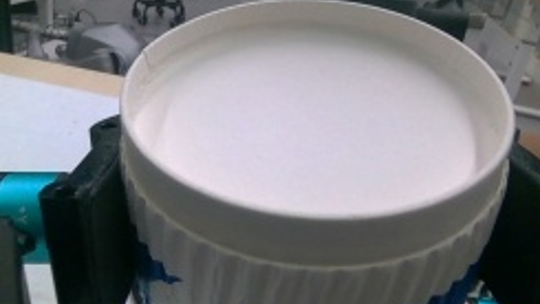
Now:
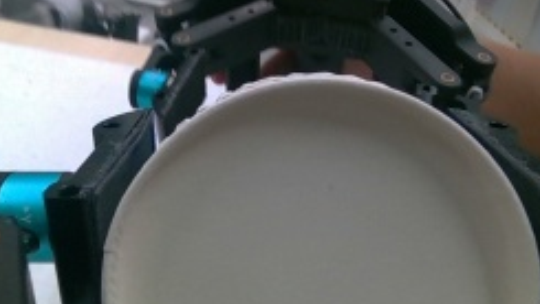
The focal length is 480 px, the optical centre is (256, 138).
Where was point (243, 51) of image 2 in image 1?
hidden
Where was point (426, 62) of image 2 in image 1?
hidden
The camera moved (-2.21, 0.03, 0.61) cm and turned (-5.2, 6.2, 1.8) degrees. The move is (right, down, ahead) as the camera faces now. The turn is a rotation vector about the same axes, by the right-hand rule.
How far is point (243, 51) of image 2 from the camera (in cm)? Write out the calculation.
Match in image 1: hidden, so can't triangulate
Depth by eye ≈ 19.4 cm
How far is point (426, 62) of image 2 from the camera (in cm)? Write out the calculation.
Match in image 1: hidden, so can't triangulate
Depth by eye ≈ 17.3 cm
